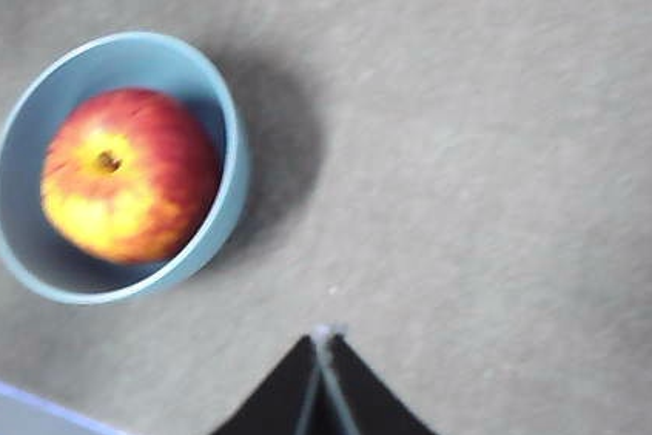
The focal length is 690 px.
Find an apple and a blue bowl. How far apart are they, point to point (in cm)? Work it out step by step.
Apple: pixel (131, 170), depth: about 28.0 cm
Blue bowl: pixel (42, 259), depth: about 30.6 cm
Difference across the image: about 6.0 cm
Depth difference = 30.6 - 28.0 = 2.6 cm
Straight-line distance = sqrt(difference across the image^2 + depth difference^2) = sqrt(6.0^2 + 2.6^2) = 6.5 cm
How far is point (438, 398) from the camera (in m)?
0.286
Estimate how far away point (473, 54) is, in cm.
31.8
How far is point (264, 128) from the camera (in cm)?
34.4
